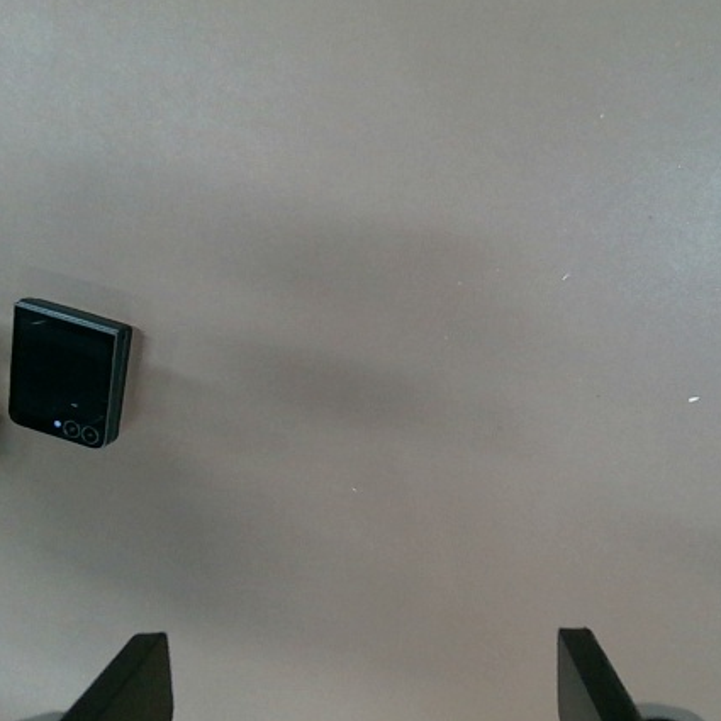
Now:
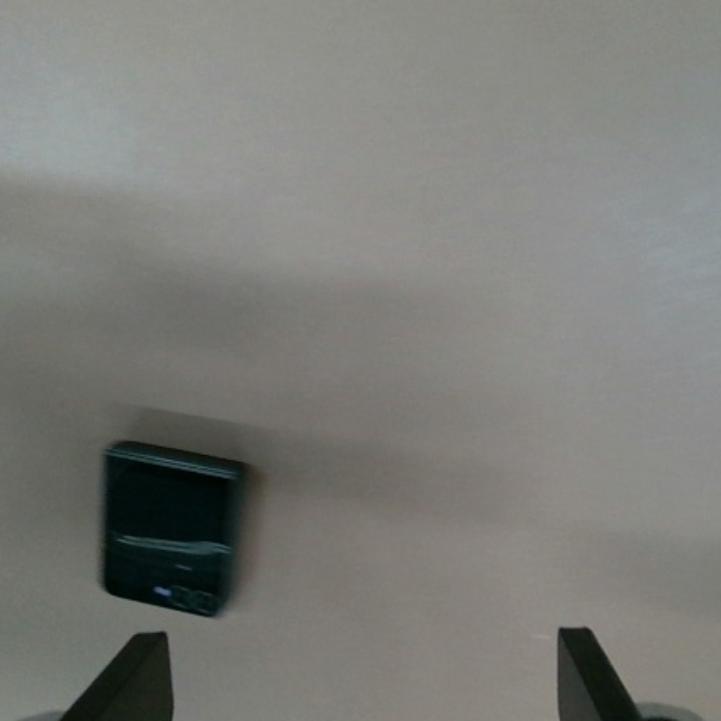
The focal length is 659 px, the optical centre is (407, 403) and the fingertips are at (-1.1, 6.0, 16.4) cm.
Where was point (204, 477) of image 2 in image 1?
[95, 333]
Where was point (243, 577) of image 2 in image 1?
[124, 418]
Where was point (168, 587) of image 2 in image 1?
[62, 421]
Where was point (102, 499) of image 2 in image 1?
[10, 341]
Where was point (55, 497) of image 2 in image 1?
out of view
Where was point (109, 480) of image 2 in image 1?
[17, 327]
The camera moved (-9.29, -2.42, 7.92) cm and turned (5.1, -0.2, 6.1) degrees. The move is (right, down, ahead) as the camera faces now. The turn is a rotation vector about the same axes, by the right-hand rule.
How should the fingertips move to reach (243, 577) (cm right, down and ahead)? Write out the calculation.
Match in image 1: (124, 418)
Lens distortion: small
With the camera's turn undone = (124, 418) rotated by (-5.1, 0.2, -6.1) degrees = (131, 507)
Parallax in x = 131 - 243 = -112 px
Pixels from centre = 131 - 407 = -276 px
Depth = (focal length * move right - pixels from centre * move ahead) / parallax = (659 * (-9.29) - (-276) * 7.92) / (-112) = (-6122.11 - (-2185.92)) / (-112) = -3936.19 / (-112) = 35.1 cm
Right of the camera = (x - centre x) * depth / focal length = (243 - 407) * 35.1 / 659 = -8.7 cm
Down from the camera = (y - centre y) * depth / focal length = (577 - 403) * 35.1 / 659 = 9.3 cm
From the fingertips = (right, down, depth) - fingertips = (-8.7, 9.3, 35.1) - (-1.1, 6.0, 16.4) = (-7.6, 3.3, 18.7) cm
Would the fingertips close on that exact spot? no
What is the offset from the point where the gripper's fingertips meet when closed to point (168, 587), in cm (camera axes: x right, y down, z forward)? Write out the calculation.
Match in image 1: (62, 421)
Lens distortion: small
With the camera's turn undone = (62, 421) rotated by (-5.1, 0.2, -6.1) degrees = (69, 517)
Parallax in x = 69 - 168 = -99 px
Pixels from centre = 69 - 407 = -338 px
Depth = (focal length * move right - pixels from centre * move ahead) / parallax = (659 * (-9.29) - (-338) * 7.92) / (-99) = (-6122.11 - (-2676.96)) / (-99) = -3445.15 / (-99) = 34.8 cm
Right of the camera: about -12.7 cm
Down from the camera: about 9.8 cm
From the fingertips = (right, down, depth) - fingertips = (-12.7, 9.8, 34.8) - (-1.1, 6.0, 16.4) = (-11.6, 3.8, 18.4) cm
Would the fingertips close on that exact spot? no
